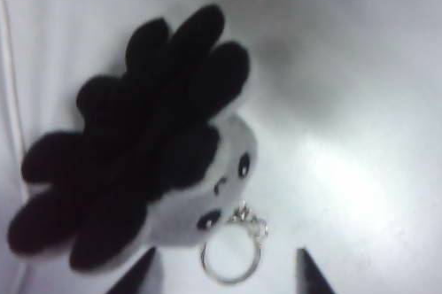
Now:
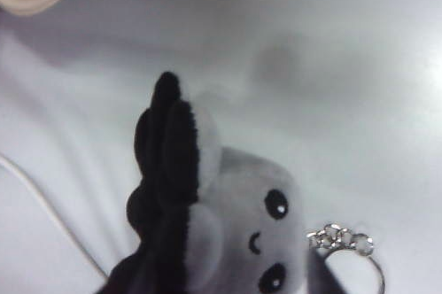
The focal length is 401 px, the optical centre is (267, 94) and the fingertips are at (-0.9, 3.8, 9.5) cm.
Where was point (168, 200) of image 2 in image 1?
[183, 116]
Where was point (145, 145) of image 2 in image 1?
[152, 52]
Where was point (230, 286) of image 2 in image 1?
[184, 208]
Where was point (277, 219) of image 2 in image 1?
[239, 177]
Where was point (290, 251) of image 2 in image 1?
[230, 206]
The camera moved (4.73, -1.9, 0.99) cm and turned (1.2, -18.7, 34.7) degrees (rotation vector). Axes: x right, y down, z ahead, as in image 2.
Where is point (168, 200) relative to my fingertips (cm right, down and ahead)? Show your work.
Match in image 1: (183, 116)
Lens distortion: small
With the camera's turn undone = (183, 116) rotated by (-1.2, 18.7, -34.7) degrees = (337, 129)
Parallax in x = 337 - 168 = 169 px
Pixels from centre = 337 - 267 = 70 px
Depth = (focal length * move right - pixels from centre * move ahead) / parallax = (401 * 4.73 - 70 * 0.99) / 169 = (1896.73 - 69.3) / 169 = 1827.43 / 169 = 10.8 cm
Right of the camera = (x - centre x) * depth / focal length = (168 - 267) * 10.8 / 401 = -2.7 cm
Down from the camera = (y - centre y) * depth / focal length = (200 - 94) * 10.8 / 401 = 2.9 cm
From the fingertips = (right, down, depth) - fingertips = (-2.7, 2.9, 10.8) - (-0.9, 3.8, 9.5) = (-1.8, -0.9, 1.3) cm
Is that point where the fingertips would close? no
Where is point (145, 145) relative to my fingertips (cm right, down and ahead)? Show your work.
Match in image 1: (152, 52)
Lens distortion: small
With the camera's turn undone = (152, 52) rotated by (-1.2, 18.7, -34.7) degrees = (278, 94)
Parallax in x = 278 - 145 = 133 px
Pixels from centre = 278 - 267 = 11 px
Depth = (focal length * move right - pixels from centre * move ahead) / parallax = (401 * 4.73 - 11 * 0.99) / 133 = (1896.73 - 10.89) / 133 = 1885.84 / 133 = 14.2 cm
Right of the camera = (x - centre x) * depth / focal length = (145 - 267) * 14.2 / 401 = -4.3 cm
Down from the camera = (y - centre y) * depth / focal length = (145 - 94) * 14.2 / 401 = 1.8 cm
From the fingertips = (right, down, depth) - fingertips = (-4.3, 1.8, 14.2) - (-0.9, 3.8, 9.5) = (-3.4, -2.0, 4.7) cm
Is that point where the fingertips would close? no
